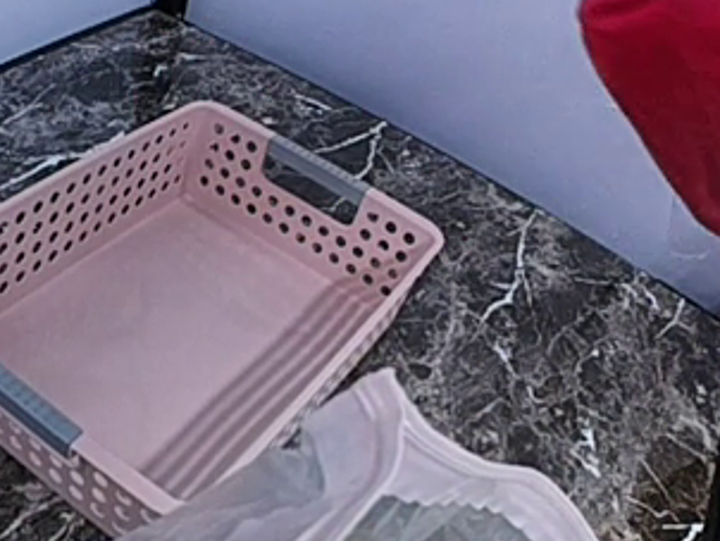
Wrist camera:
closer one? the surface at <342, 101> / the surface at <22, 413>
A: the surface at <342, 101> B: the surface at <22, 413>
B
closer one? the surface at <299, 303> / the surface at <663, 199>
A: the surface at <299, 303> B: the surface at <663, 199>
A
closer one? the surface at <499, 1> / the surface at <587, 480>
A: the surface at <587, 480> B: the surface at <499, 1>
A
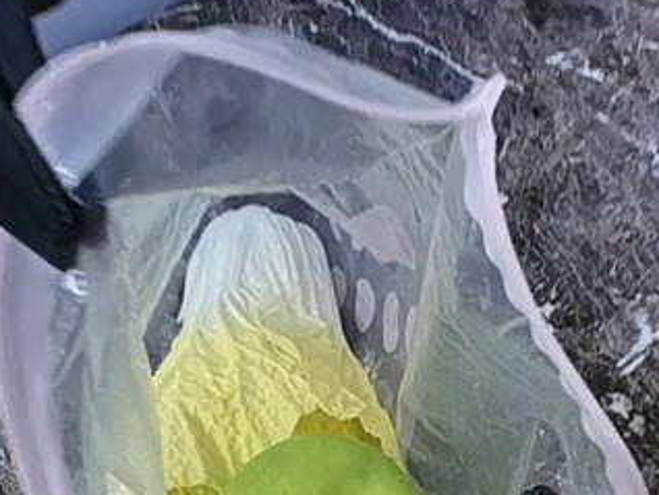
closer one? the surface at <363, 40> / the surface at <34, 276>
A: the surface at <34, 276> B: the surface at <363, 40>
A
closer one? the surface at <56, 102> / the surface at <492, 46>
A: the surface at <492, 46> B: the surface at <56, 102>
B
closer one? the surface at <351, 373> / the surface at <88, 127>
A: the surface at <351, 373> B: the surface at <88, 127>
B
